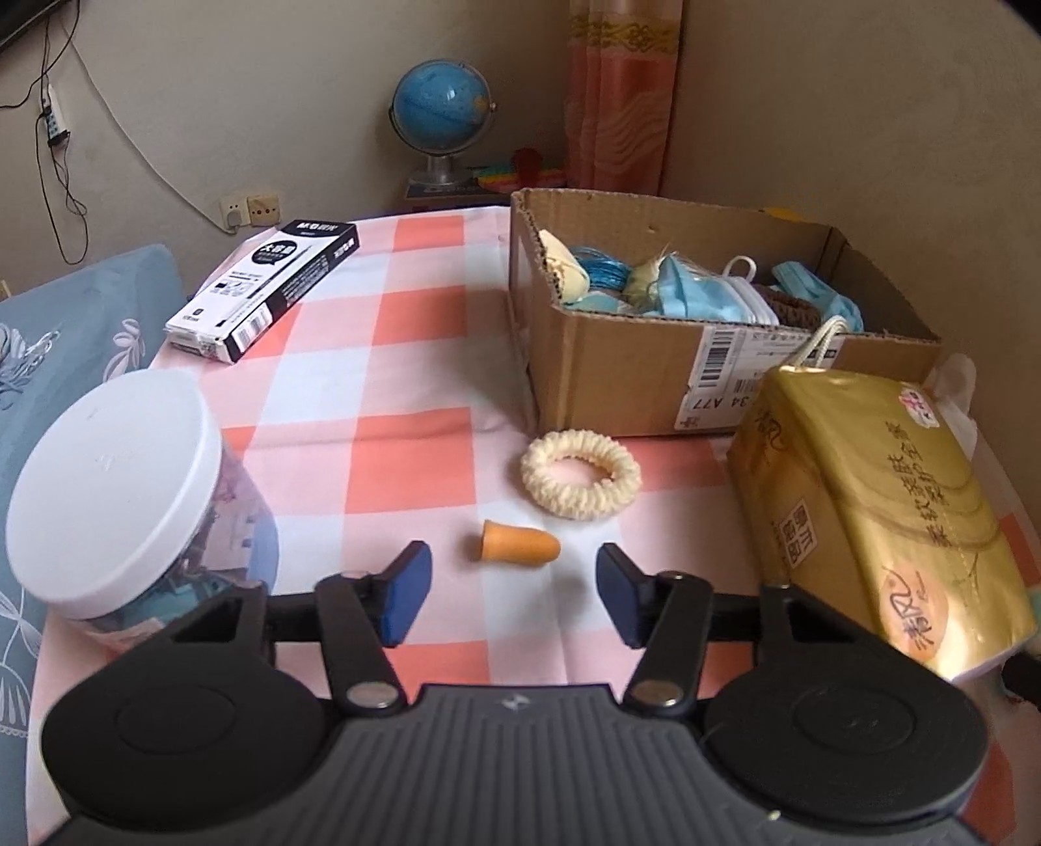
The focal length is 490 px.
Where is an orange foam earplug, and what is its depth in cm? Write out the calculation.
Location: (521, 547)
Endpoints: (480, 540), (559, 553)
Apparent span = √((559 - 480)² + (553 - 540)²) = 80 px
Actual span ≈ 2.9 cm
Depth = focal length · actual span / apparent span = 490 · 2.9 / 80 = 17.8 cm
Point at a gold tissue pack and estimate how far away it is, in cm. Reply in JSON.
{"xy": [872, 508], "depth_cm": 12.2}
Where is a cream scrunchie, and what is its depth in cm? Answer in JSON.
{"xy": [581, 477], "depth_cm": 20.3}
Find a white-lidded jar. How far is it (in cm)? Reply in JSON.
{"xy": [118, 495], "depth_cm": 11.1}
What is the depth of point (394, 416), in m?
0.229
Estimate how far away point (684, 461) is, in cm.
21.3
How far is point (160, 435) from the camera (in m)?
0.127
